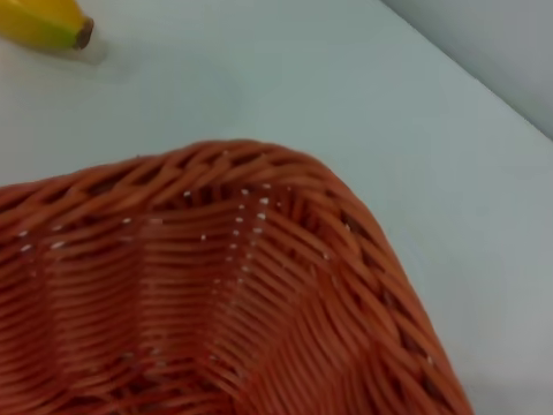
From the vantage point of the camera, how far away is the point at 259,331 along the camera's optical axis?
214mm

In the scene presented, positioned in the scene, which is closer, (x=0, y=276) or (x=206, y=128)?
(x=0, y=276)

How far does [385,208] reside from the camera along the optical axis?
0.953 ft

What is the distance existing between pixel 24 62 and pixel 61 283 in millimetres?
141

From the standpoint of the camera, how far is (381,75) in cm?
32.5

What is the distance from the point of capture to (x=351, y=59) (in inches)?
12.85

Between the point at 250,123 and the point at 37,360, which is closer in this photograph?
the point at 37,360

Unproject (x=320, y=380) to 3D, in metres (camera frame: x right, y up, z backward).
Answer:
(0.012, -0.049, -0.200)

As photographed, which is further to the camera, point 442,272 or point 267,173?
point 442,272

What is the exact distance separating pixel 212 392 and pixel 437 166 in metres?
0.14

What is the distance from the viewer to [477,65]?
13.71 inches

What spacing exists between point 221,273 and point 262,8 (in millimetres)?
170

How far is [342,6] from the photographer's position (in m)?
0.34

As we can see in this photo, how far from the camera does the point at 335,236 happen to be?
0.593 feet

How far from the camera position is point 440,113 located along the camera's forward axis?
1.055 feet

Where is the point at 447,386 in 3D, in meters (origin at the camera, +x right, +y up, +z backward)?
(0.040, -0.042, -0.166)

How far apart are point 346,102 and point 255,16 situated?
0.06 meters

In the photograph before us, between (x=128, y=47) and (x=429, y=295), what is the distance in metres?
0.17

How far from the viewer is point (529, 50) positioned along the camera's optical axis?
32.4 cm

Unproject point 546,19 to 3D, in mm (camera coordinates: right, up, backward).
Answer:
(118, 83, -309)
